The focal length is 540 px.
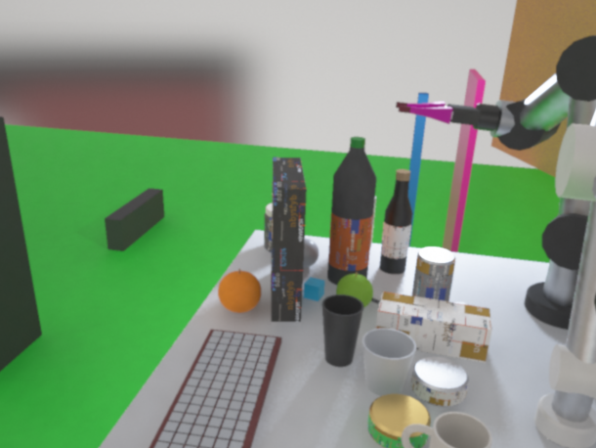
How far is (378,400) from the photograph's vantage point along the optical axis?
2.541ft

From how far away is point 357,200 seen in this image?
1.08 meters

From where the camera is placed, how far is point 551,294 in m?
1.05

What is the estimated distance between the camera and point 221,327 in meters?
0.99

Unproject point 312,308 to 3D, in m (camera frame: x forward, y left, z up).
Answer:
(1.067, -0.028, -0.167)

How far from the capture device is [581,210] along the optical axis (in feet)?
3.19

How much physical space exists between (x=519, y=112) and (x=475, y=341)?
514mm

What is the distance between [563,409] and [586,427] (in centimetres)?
3.5

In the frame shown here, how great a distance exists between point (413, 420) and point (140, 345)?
190.4cm

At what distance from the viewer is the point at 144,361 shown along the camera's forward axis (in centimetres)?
231.0

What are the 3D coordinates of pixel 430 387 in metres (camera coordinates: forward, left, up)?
(0.810, -0.198, -0.245)

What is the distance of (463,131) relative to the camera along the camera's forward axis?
2779mm

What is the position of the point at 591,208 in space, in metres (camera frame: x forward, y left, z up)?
(0.723, -0.389, 0.020)

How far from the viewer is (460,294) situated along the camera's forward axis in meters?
1.14

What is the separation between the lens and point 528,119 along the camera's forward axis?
43.93 inches
